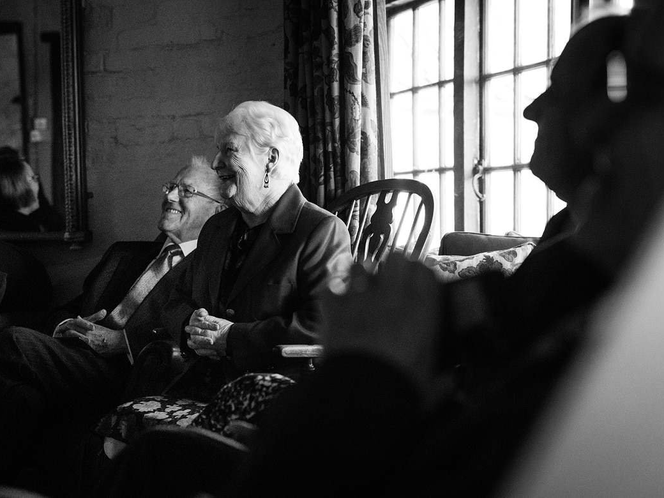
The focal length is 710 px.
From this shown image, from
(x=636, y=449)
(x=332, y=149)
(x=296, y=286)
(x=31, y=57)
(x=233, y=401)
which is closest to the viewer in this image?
(x=636, y=449)

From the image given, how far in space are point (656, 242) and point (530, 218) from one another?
2.45 meters

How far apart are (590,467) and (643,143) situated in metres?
0.21

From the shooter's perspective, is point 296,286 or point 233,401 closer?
point 233,401

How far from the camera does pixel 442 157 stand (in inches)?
126

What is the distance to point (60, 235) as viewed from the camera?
12.2 feet

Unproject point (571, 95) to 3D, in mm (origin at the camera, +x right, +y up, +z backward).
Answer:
(187, 120, -549)

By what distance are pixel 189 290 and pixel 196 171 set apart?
2.63ft

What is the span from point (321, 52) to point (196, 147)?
992mm

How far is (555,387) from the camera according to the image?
1.51 feet

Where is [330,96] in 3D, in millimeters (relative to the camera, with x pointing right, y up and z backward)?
(-7, 659, -3049)

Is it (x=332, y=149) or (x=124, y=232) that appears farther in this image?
(x=124, y=232)

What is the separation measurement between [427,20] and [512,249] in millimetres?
1575

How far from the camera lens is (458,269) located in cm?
208

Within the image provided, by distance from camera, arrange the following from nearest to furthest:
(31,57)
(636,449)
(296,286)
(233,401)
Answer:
1. (636,449)
2. (233,401)
3. (296,286)
4. (31,57)

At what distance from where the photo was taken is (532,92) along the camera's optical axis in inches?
110

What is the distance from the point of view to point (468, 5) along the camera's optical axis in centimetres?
296

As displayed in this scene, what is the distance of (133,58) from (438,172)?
5.86 feet

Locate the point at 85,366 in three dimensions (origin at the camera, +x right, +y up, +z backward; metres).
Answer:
(-0.80, -0.38, -2.31)

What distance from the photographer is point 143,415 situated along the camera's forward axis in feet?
5.72

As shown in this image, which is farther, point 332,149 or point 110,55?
point 110,55

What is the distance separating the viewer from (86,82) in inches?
150

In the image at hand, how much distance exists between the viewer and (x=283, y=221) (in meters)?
2.01
